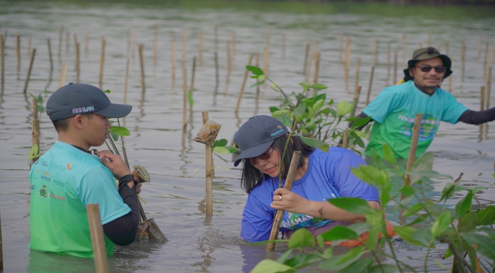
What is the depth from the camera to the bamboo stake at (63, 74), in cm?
770.7
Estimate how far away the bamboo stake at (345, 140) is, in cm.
615.2
